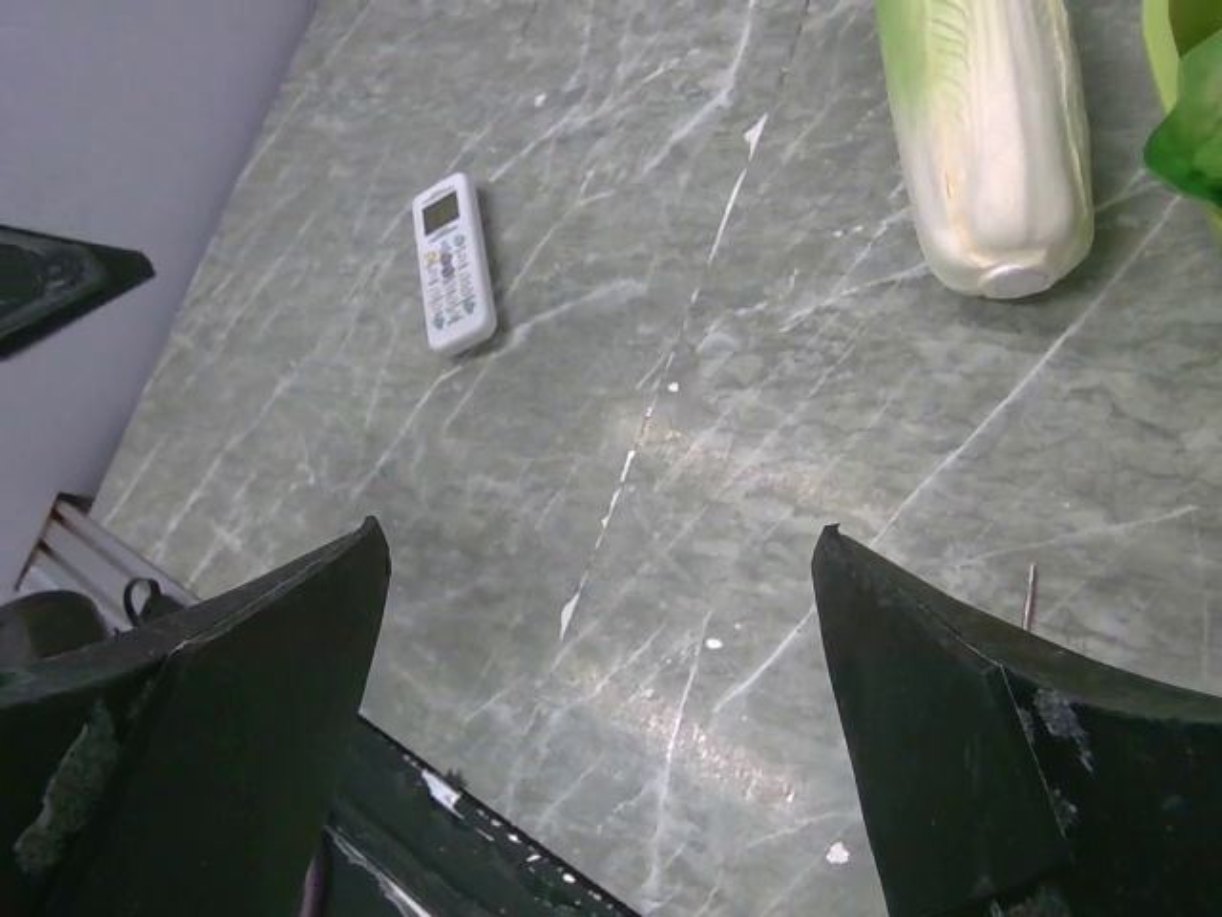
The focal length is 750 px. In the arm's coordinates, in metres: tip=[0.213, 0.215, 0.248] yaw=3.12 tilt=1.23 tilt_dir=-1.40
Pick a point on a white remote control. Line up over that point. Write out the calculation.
White remote control: at (461, 314)
Where the gripper would land: (863, 630)
Offset right in the picture ≈ -0.231 m
Offset up in the picture ≈ 0.206 m
Picture right, in the arm's axes = (cos(yaw), sin(yaw)) = (cos(3.12), sin(3.12)) = (-1.000, 0.022)
Picture up, in the arm's axes = (-sin(yaw), cos(yaw)) = (-0.022, -1.000)
Move = offset right × picture right + offset up × picture up = -0.231 × (-1.000, 0.022) + 0.206 × (-0.022, -1.000) = (0.226, -0.211) m
New position = tip + move = (0.213, 0.215) + (0.226, -0.211) = (0.439, 0.004) m
Distance to move = √(0.226² + (-0.211)²) = 0.309 m
Lined up before the move (within 0.02 m)? 0.309 ≥ 0.02, so no
